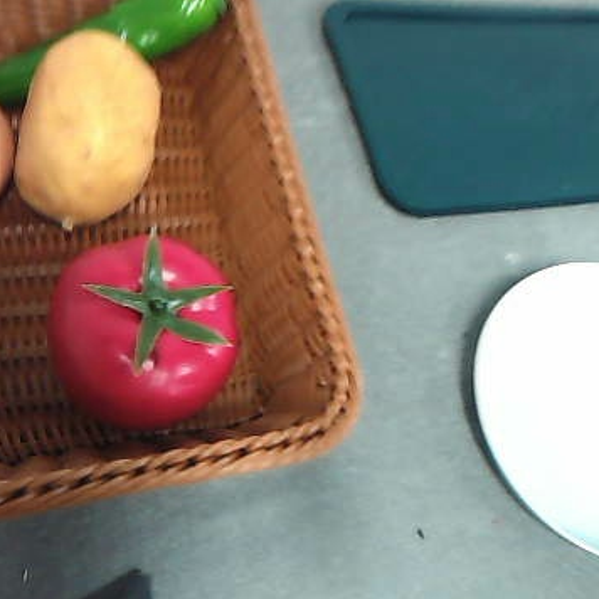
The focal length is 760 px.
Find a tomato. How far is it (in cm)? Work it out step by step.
Position in the image: (145, 342)
Edge pixels: (121, 242), (168, 425)
Apparent span = √((168 − 121)² + (425 − 242)²) = 189 px
Physical span ≈ 7.7 cm
Depth = focal length × physical span / apparent span = 760 × 7.7 / 189 = 31.0 cm
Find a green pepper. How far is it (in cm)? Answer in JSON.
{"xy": [155, 24], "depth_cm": 38.4}
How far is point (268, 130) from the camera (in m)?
0.374
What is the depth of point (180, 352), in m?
0.309
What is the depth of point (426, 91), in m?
0.501
